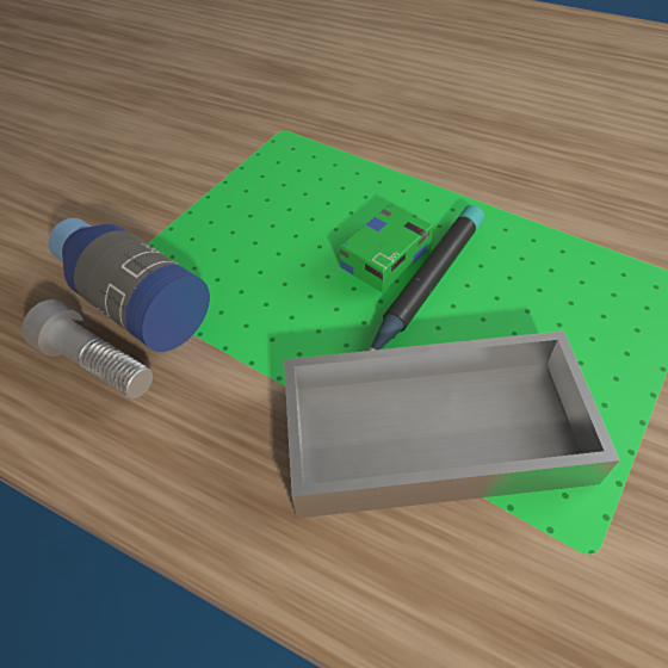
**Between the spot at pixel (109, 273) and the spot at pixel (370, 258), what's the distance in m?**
0.157 m

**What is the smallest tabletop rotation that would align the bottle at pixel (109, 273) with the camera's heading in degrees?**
49°

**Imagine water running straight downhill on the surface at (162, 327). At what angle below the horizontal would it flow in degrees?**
90°

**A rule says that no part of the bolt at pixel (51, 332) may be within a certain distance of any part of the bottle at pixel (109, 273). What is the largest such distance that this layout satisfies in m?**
0.009 m

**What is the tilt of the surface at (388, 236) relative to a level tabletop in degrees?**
0°

